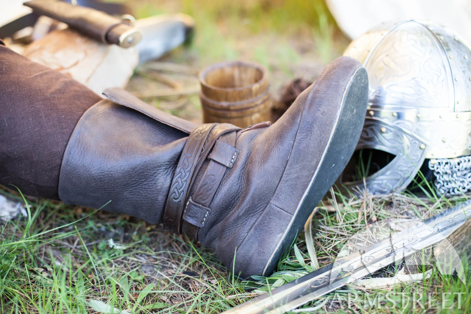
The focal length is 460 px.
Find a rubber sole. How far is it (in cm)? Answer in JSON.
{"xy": [329, 159], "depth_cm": 51.9}
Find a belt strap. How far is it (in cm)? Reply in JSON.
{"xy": [191, 169], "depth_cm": 52.2}
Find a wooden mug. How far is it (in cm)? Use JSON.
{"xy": [235, 93], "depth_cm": 67.5}
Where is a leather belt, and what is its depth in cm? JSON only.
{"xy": [209, 182], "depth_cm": 52.5}
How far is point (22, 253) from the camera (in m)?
0.57
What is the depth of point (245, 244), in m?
0.53
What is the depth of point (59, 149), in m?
0.52
